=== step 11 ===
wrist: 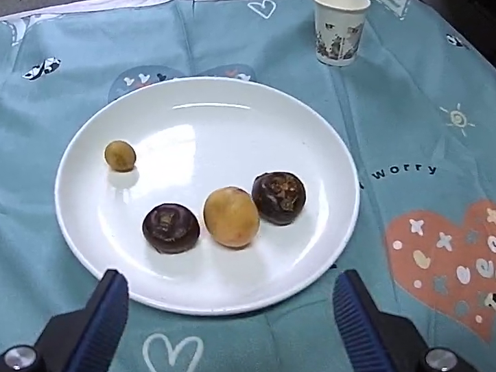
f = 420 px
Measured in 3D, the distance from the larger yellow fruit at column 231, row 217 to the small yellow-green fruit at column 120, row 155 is 12 cm.
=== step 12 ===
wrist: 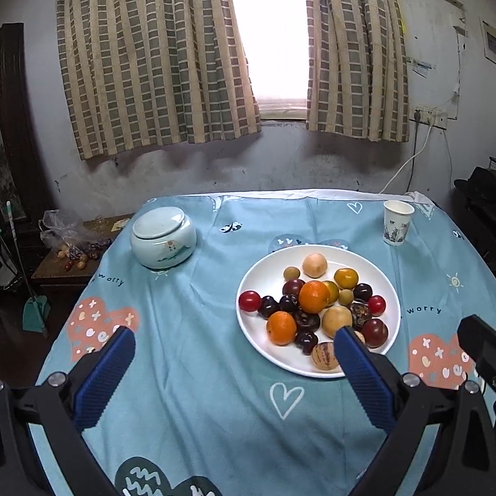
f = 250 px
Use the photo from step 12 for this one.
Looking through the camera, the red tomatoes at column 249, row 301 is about 35 cm away.
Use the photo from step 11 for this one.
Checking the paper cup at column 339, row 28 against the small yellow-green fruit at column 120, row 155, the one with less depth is the small yellow-green fruit.
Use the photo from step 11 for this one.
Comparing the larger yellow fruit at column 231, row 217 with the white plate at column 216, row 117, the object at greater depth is the white plate.
